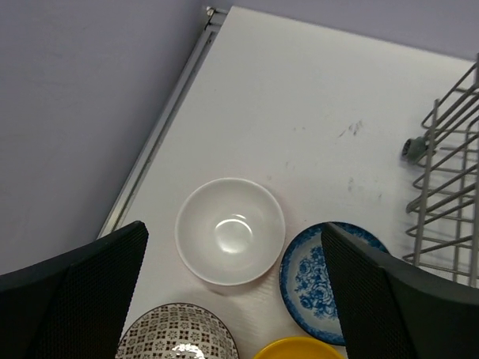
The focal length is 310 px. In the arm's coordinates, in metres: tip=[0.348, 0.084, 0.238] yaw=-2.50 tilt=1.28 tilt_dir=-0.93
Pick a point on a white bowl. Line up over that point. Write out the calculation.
White bowl: at (229, 221)
Spot straight below the gripper: (242, 278)
Gap right in the image ≈ -0.018 m
Gap up in the image ≈ 0.075 m
Image right, in the arm's axes = (cos(yaw), sin(yaw)) = (cos(-2.50), sin(-2.50)) = (-0.801, -0.598)
Image up, in the arm's axes = (-sin(yaw), cos(yaw)) = (0.598, -0.801)
Move = gap right · image right + gap up · image up = -0.018 · (-0.801, -0.598) + 0.075 · (0.598, -0.801) = (0.059, -0.049) m
Goal = tip + move = (0.348, 0.084) + (0.059, -0.049) = (0.407, 0.035) m
Distance to move = √(0.059² + (-0.049)²) = 0.077 m
Lined up to begin with (within 0.02 m)? 0.077 ≥ 0.02, so no
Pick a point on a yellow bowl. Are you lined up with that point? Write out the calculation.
Yellow bowl: at (290, 357)
Spot straight below the gripper: (242, 278)
Gap right in the image ≈ 0.049 m
Gap up in the image ≈ -0.074 m
Image right, in the arm's axes = (cos(yaw), sin(yaw)) = (cos(-2.50), sin(-2.50)) = (-0.801, -0.598)
Image up, in the arm's axes = (-sin(yaw), cos(yaw)) = (0.598, -0.801)
Move = gap right · image right + gap up · image up = 0.049 · (-0.801, -0.598) + (-0.074) · (0.598, -0.801) = (-0.084, 0.030) m
Goal = tip + move = (0.348, 0.084) + (-0.084, 0.030) = (0.264, 0.114) m
Distance to move = √((-0.084)² + 0.030²) = 0.089 m
Lined up (within 0.02 m)? 0.089 ≥ 0.02, so no
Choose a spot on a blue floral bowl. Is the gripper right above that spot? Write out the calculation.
Blue floral bowl: at (305, 286)
Spot straight below the gripper: (242, 278)
Gap right in the image ≈ 0.070 m
Gap up in the image ≈ -0.005 m
Image right, in the arm's axes = (cos(yaw), sin(yaw)) = (cos(-2.50), sin(-2.50)) = (-0.801, -0.598)
Image up, in the arm's axes = (-sin(yaw), cos(yaw)) = (0.598, -0.801)
Move = gap right · image right + gap up · image up = 0.070 · (-0.801, -0.598) + (-0.005) · (0.598, -0.801) = (-0.059, -0.038) m
Goal = tip + move = (0.348, 0.084) + (-0.059, -0.038) = (0.289, 0.046) m
Distance to move = √((-0.059)² + (-0.038)²) = 0.070 m
Lined up (within 0.02 m)? 0.070 ≥ 0.02, so no
